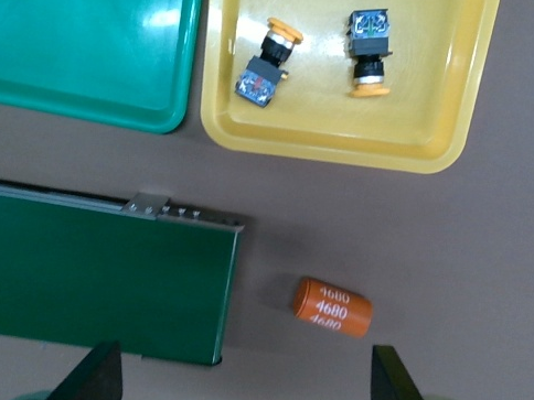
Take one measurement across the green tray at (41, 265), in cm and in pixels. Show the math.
Real size ~ 15.0 cm
Edges: (60, 342), (82, 198)
Size in pixels = sqrt((82 - 60)**2 + (342 - 198)**2) = 146 px
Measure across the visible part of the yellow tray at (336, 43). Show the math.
Real size ~ 26.5 cm
Edges: (207, 35), (486, 54)
Size in pixels = sqrt((486 - 207)**2 + (54 - 35)**2) = 280 px
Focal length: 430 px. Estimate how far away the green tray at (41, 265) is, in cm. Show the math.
Depth = focal length * real size / size in pixels = 430 * 15.0 / 146 = 44.2 cm
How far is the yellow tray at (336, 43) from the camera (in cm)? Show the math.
Depth = focal length * real size / size in pixels = 430 * 26.5 / 280 = 40.7 cm
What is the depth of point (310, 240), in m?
0.481
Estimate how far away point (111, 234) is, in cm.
39.9
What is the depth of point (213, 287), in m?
0.419
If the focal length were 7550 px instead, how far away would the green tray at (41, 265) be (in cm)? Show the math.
Depth = focal length * real size / size in pixels = 7550 * 15.0 / 146 = 775.7 cm
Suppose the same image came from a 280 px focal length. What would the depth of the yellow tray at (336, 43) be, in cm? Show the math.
Depth = focal length * real size / size in pixels = 280 * 26.5 / 280 = 26.5 cm
